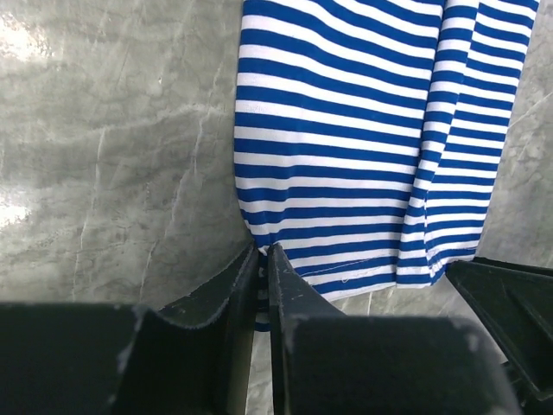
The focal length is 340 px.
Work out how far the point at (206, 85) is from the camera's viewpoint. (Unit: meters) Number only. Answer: 0.125
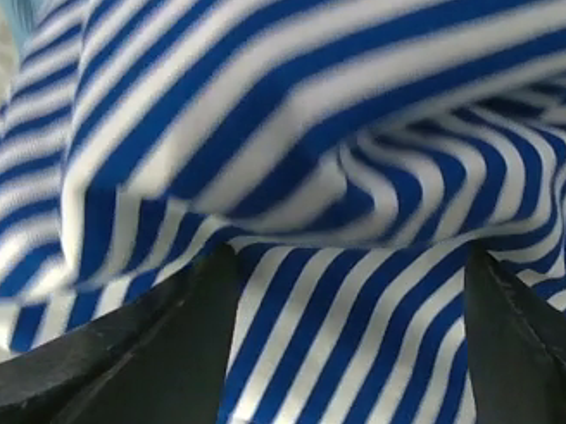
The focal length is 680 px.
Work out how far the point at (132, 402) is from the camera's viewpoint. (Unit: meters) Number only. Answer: 0.091
